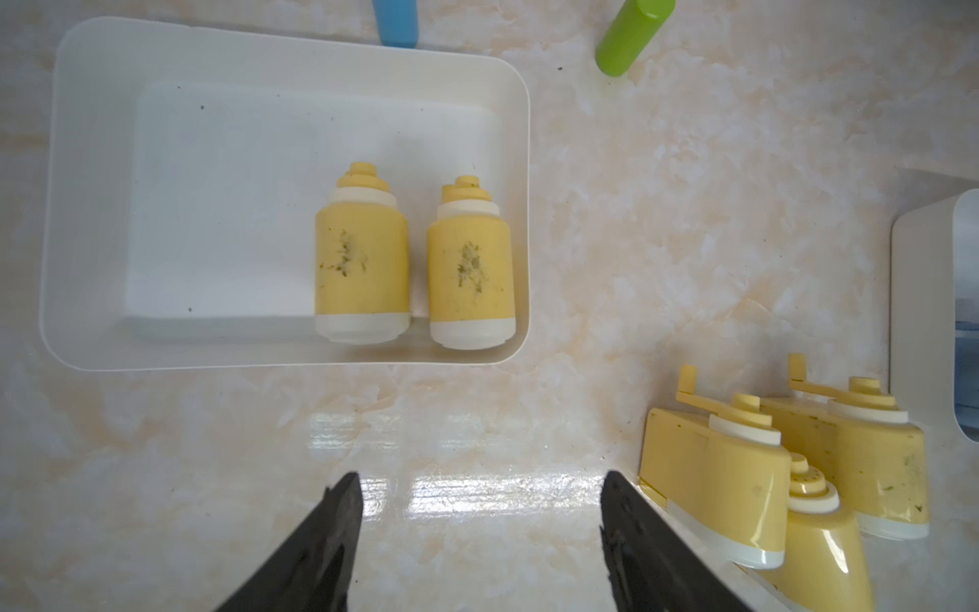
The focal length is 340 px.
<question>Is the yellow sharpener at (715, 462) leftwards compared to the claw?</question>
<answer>no</answer>
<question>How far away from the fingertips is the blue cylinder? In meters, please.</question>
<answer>0.274 m</answer>
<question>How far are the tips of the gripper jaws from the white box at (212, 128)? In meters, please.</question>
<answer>0.282 m</answer>
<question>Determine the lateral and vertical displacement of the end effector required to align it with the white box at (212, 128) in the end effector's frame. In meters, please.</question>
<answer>0.187 m left; 0.079 m up</answer>
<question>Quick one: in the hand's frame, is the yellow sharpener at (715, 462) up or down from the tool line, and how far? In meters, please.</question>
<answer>0.081 m down</answer>
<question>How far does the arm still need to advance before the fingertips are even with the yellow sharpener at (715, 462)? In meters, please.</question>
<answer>0.075 m</answer>
